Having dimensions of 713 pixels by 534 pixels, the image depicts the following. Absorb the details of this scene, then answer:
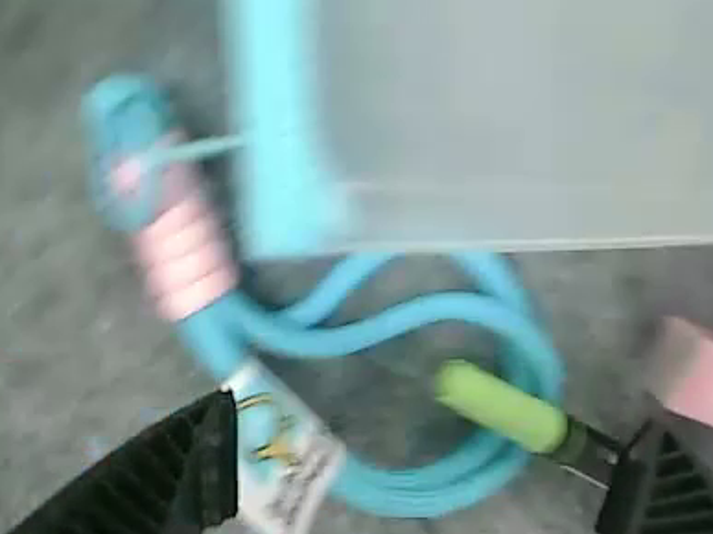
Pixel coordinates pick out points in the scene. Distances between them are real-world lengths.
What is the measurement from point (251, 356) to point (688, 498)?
0.291 feet

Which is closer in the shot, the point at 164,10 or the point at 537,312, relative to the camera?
the point at 164,10

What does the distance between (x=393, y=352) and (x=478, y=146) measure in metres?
0.045

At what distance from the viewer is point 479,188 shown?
0.165m

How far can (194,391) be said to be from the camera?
0.560ft

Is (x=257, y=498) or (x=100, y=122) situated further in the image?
(x=257, y=498)

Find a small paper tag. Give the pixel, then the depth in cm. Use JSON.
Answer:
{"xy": [284, 446], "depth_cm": 17.1}

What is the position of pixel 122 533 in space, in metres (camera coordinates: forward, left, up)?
(0.095, 0.027, -0.031)

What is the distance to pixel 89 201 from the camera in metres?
0.156

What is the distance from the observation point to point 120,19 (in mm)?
146

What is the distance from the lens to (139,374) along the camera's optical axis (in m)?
0.168

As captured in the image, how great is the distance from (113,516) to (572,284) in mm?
109

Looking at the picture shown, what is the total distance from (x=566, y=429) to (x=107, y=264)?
0.097 metres

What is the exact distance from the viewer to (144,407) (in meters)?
0.171

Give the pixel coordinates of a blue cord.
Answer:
(435,492)

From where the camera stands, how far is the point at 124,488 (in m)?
0.103

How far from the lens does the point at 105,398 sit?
0.555 ft

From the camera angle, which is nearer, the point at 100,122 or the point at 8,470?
the point at 100,122

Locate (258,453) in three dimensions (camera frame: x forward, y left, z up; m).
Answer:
(0.169, 0.020, -0.039)
